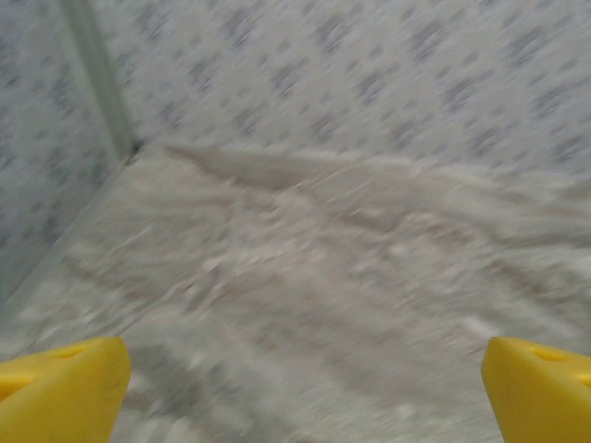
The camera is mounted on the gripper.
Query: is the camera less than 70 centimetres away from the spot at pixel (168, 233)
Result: Yes
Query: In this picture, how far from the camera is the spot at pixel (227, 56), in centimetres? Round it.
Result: The camera is 48 centimetres from the spot at pixel (227, 56).
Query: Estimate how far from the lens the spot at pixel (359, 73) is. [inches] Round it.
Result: 19 inches or so.
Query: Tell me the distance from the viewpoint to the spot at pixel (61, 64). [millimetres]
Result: Approximately 448 millimetres.
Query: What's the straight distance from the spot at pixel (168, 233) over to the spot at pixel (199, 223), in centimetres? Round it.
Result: My estimate is 4 centimetres.
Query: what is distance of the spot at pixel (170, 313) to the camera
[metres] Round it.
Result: Maybe 0.35 metres.
